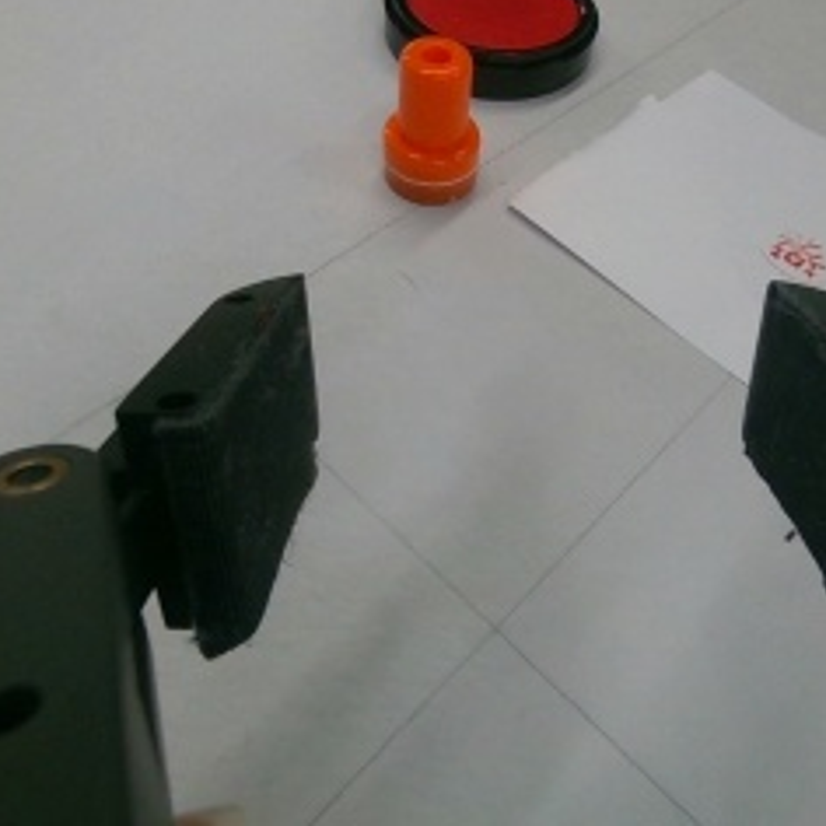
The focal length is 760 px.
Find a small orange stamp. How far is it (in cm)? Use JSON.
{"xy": [432, 124], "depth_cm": 18.9}
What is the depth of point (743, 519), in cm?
16.4
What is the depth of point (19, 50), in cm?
22.0
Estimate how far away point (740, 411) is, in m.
0.179
